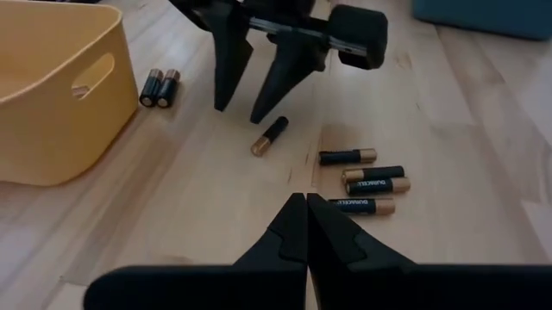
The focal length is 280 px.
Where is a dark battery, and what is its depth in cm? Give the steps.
Location: (398, 184)
Endpoints: (346, 188), (409, 184)
Apparent size = √((409 - 346)² + (188 - 184)²) = 63 px
Real size ≈ 4.4 cm
Distance = focal length · real size / apparent size = 280 · 4.4 / 63 = 19.6 cm
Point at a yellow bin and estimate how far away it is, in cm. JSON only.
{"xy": [70, 91], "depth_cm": 17.1}
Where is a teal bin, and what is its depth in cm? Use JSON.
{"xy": [511, 17], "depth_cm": 34.2}
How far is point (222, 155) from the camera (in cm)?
22.1
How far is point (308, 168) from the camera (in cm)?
21.1
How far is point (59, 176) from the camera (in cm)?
19.1
